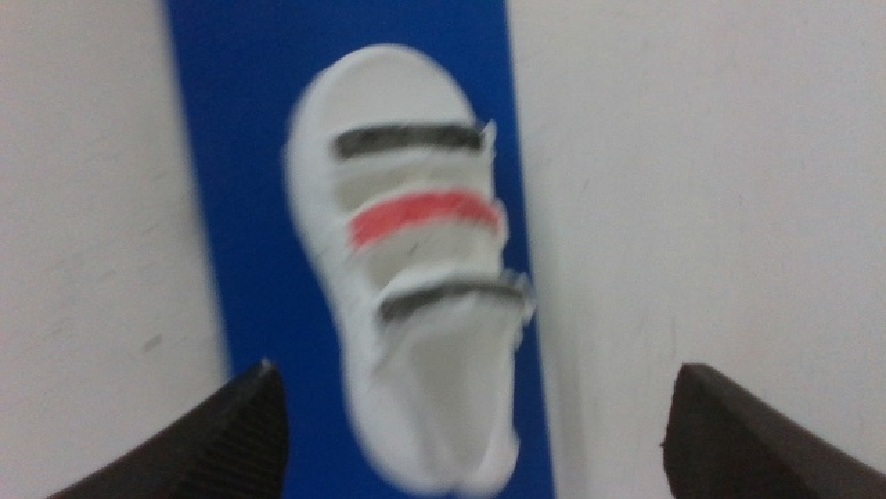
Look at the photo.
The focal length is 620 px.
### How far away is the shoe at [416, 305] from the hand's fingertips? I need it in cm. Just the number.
5.0

